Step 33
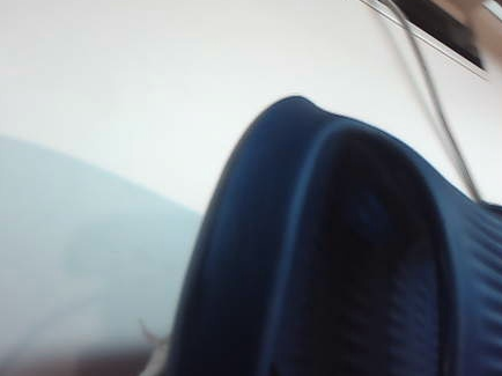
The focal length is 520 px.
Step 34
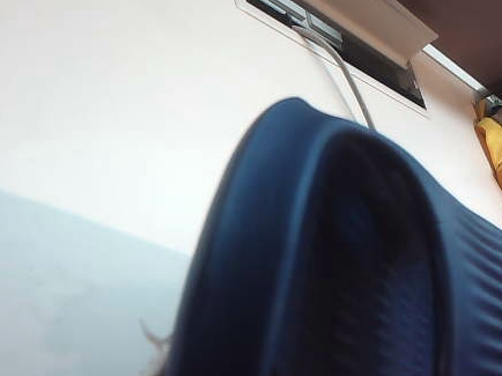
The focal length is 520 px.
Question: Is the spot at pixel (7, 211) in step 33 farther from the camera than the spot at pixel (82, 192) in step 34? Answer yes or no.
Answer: no

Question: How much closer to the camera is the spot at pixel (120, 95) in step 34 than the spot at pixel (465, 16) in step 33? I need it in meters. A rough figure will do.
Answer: 0.39 metres

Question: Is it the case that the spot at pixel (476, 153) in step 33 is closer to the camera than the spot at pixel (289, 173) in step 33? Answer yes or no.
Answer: no

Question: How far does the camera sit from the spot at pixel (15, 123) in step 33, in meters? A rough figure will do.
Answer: 0.23 metres

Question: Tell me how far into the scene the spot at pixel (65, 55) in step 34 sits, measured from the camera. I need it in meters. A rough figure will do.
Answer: 0.31 metres

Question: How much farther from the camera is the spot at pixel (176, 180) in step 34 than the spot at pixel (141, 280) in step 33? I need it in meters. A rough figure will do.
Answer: 0.08 metres

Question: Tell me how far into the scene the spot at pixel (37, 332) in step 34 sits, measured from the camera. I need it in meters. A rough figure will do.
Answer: 0.24 metres

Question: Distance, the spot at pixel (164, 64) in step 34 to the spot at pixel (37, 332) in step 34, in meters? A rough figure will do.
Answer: 0.20 metres

